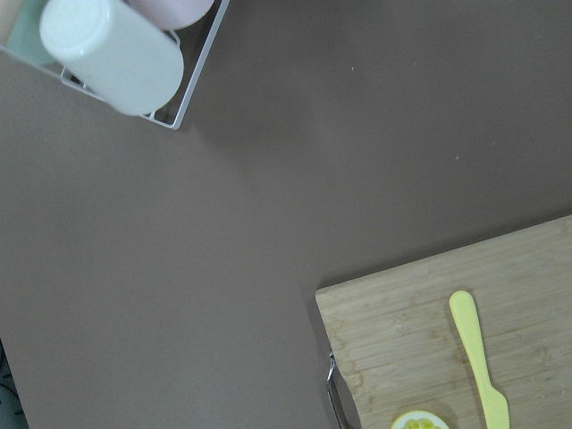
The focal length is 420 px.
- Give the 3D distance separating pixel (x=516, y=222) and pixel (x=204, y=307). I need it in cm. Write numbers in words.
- thirty-two centimetres
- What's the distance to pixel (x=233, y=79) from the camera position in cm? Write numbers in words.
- forty-two centimetres
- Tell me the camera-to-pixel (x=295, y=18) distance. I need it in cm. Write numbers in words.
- forty-one centimetres
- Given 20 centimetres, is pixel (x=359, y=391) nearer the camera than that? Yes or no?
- no
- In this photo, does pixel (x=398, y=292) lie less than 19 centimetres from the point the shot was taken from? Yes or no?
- no
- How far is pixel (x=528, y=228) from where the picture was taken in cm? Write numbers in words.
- thirty-nine centimetres
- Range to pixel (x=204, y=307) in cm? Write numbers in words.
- forty-three centimetres
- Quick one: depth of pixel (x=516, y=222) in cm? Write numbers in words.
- forty centimetres
